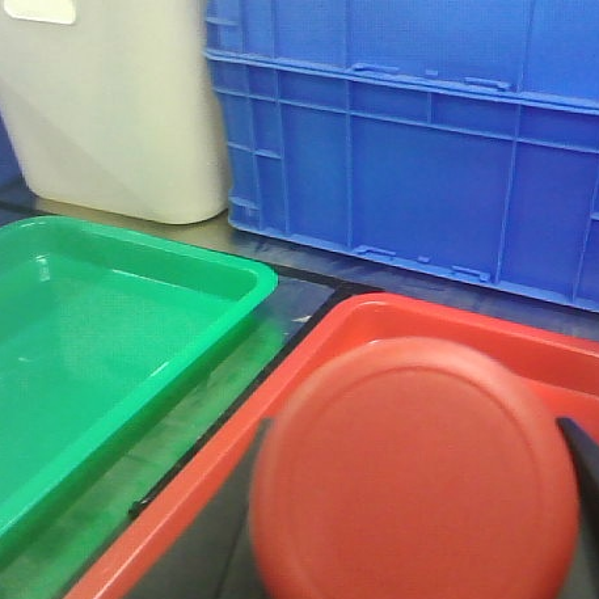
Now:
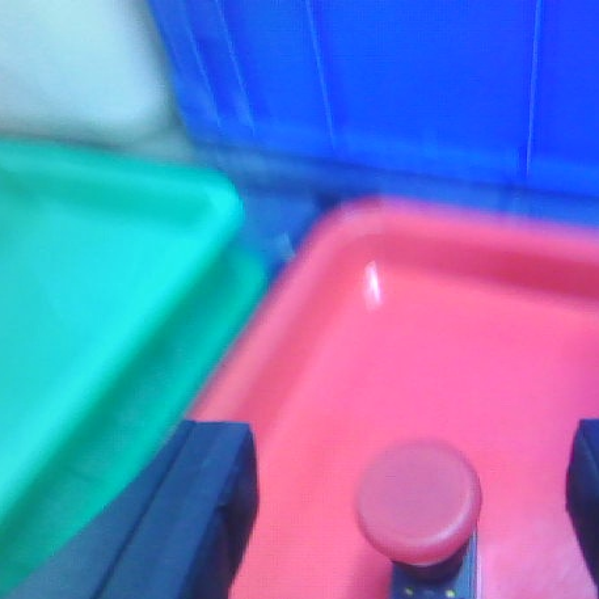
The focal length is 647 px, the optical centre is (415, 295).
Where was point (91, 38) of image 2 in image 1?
[176, 154]
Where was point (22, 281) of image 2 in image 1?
[97, 324]
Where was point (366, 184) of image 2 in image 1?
[372, 282]
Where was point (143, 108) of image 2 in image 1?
[202, 209]
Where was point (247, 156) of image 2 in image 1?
[279, 253]
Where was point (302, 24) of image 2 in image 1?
[341, 162]
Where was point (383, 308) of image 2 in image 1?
hidden
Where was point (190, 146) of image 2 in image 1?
[235, 241]
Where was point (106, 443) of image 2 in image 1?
[162, 441]
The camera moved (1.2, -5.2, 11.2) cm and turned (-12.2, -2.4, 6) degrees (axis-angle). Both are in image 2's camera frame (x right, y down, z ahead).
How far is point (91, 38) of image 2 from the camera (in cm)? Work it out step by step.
In image 1: (176, 154)
Lens distortion: small
Corrected for the turn = (176, 154) rotated by (12.2, 2.4, -6) degrees = (170, 31)
Parallax in x = 170 − 91 = 79 px
Pixels from centre = 170 − 415 = -245 px
Depth = (focal length × move right − pixels from centre × move ahead) ÷ parallax = (647 × 1.2 − (-245) × 11.2) ÷ 79 = (776.4 − (-2744)) ÷ 79 = 3520.4 ÷ 79 = 44.6 cm
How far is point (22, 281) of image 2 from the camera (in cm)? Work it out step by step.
In image 1: (97, 324)
Lens distortion: small
Corrected for the turn = (97, 324) rotated by (12.2, 2.4, -6) degrees = (125, 218)
Parallax in x = 125 − 22 = 103 px
Pixels from centre = 125 − 415 = -290 px
Depth = (focal length × move right − pixels from centre × move ahead) ÷ parallax = (647 × 1.2 − (-290) × 11.2) ÷ 103 = (776.4 − (-3248)) ÷ 103 = 4024.4 ÷ 103 = 39.1 cm
